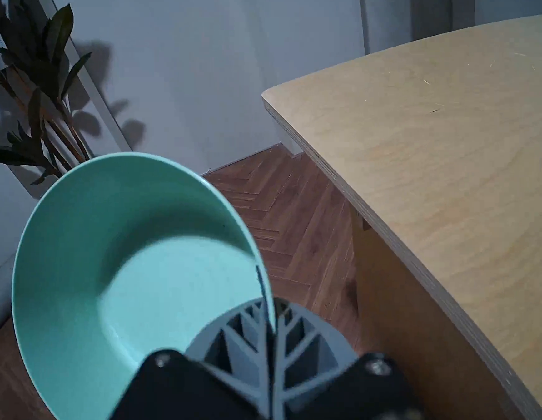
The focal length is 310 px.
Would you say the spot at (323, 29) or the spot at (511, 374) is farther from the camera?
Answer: The spot at (323, 29).
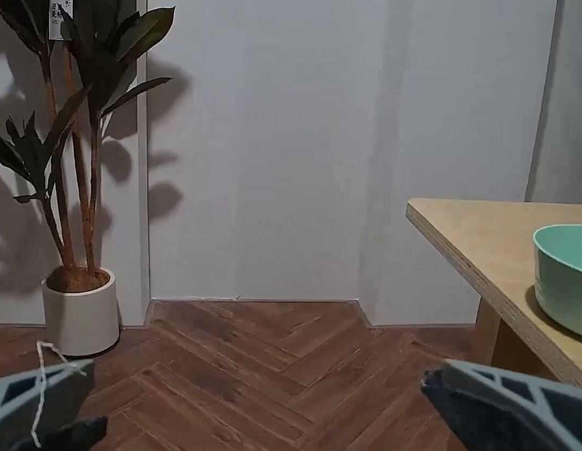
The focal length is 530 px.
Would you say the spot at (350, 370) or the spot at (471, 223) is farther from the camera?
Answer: The spot at (350, 370).
